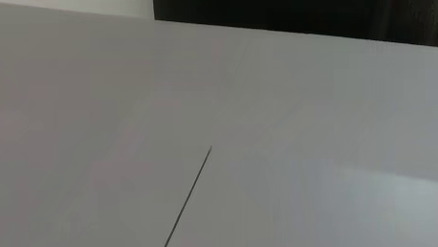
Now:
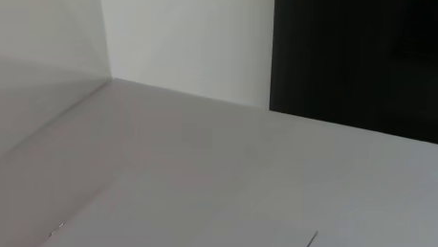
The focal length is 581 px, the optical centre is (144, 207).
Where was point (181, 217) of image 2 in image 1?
[67, 152]
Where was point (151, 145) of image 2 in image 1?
[25, 74]
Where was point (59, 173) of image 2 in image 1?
out of view
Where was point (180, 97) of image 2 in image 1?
[51, 15]
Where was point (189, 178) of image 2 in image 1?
[72, 106]
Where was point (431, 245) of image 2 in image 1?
[326, 143]
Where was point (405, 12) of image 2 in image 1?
out of view
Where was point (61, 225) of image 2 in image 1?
out of view
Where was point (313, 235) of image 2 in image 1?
[208, 151]
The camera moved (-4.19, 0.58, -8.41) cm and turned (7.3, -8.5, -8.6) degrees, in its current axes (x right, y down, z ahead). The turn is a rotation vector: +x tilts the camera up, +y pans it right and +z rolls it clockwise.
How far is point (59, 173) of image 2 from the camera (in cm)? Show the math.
Match in image 1: out of view, so can't triangulate
Depth ≈ 118.3 cm
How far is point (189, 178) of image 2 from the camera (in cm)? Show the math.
Match in image 1: (72, 106)
Lens distortion: small
Without the rotation = (72, 106) rotated by (-7.3, 8.5, 8.6) degrees = (169, 178)
Shift in x = 169 - 189 = -20 px
Pixels from centre = 169 - 144 = 25 px
Depth = (focal length × move right - pixels from centre × move ahead) / shift = (581 × (-4.19) - 25 × (-8.41)) / (-20) = (-2434.39 - (-210.25)) / (-20) = -2224.14 / (-20) = 111.2 cm
